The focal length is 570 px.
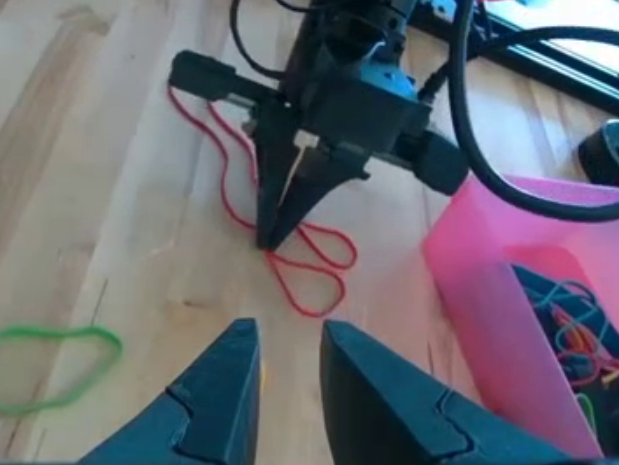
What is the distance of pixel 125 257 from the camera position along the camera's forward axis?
12.66 inches

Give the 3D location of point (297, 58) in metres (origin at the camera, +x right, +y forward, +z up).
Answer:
(-0.008, 0.334, 0.100)

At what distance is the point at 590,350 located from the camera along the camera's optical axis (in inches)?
16.24

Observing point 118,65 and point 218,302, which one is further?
point 118,65

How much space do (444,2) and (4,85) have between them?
1.573 feet

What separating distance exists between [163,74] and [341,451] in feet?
1.273

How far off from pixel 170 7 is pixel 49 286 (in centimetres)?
29.3

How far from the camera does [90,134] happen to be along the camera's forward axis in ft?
1.192

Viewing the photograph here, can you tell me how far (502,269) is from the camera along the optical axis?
36.4 centimetres

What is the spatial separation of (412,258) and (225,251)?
147 mm

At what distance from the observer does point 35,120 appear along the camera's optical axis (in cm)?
35.0

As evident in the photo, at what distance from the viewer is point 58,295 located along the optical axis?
0.950 feet

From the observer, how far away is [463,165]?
0.362 metres

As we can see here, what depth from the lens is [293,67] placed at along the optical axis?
0.336 metres

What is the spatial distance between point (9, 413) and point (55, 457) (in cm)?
2.9

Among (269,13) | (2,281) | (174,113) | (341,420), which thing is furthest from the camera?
(269,13)

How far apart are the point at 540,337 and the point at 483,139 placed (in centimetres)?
28.0

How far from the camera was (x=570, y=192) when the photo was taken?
0.456 meters

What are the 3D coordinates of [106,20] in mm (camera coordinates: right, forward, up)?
(-159, 437, 166)

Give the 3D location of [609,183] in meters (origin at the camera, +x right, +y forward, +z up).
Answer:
(0.295, 0.602, 0.048)

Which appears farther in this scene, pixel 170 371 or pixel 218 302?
pixel 218 302

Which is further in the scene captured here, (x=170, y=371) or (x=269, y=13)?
(x=269, y=13)

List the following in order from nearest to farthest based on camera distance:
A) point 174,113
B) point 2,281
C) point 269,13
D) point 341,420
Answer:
1. point 341,420
2. point 2,281
3. point 174,113
4. point 269,13
